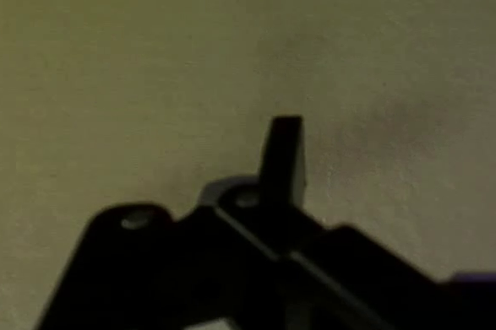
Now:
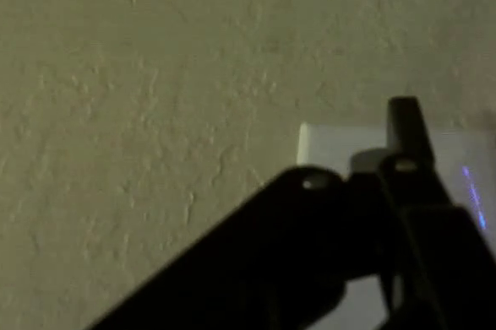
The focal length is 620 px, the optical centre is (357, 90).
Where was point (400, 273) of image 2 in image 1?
on the gripper
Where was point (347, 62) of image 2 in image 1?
out of view
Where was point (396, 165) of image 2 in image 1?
on the gripper
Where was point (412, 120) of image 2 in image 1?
on the gripper
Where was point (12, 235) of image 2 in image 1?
out of view
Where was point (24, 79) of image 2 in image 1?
out of view
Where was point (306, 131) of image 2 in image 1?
out of view
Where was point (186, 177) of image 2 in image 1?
out of view
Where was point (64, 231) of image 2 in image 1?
out of view
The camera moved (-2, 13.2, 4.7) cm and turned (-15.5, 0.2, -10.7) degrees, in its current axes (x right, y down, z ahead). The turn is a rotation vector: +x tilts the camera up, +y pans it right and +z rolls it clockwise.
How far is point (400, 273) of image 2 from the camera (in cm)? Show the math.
Match in image 1: it moves with the camera, so can't triangulate
Depth ~ 10.3 cm
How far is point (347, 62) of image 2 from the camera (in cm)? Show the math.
Match in image 1: out of view, so can't triangulate
Depth ~ 28.2 cm
